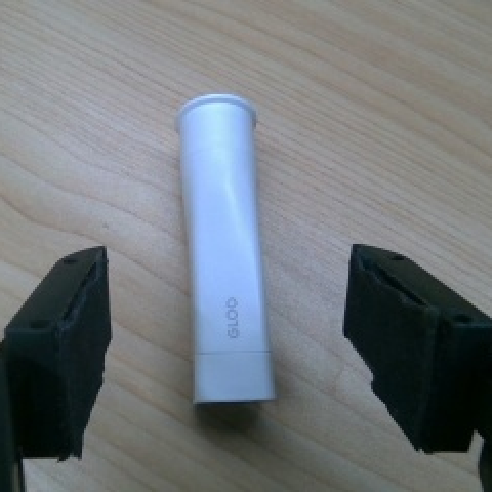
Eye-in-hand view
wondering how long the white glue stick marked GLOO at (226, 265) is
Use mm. around 89 mm
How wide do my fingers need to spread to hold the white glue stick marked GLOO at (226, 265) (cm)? It's about 1.9 cm across.
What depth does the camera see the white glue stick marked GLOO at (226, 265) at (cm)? About 12.1 cm from the camera.
